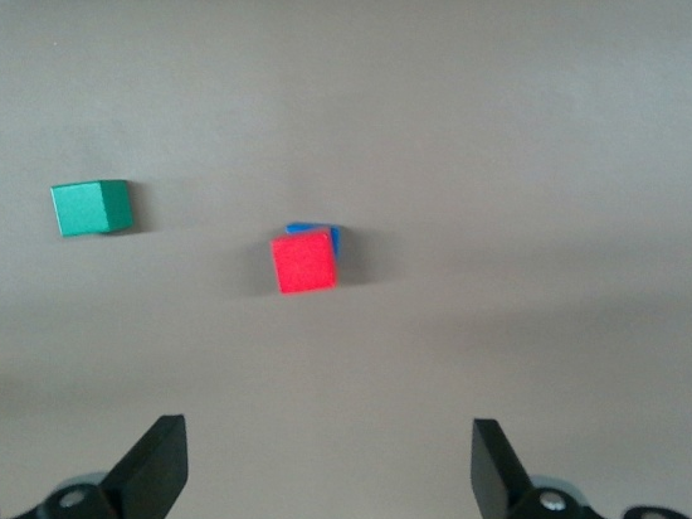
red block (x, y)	(305, 261)
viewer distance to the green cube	0.477 meters
